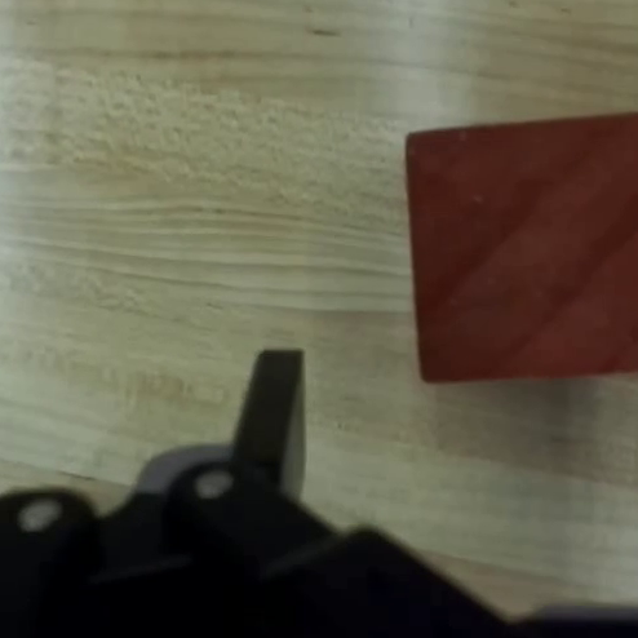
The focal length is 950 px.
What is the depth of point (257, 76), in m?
0.233
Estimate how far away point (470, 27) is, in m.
0.227
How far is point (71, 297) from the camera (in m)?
0.243
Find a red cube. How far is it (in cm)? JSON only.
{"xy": [540, 196], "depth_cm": 17.4}
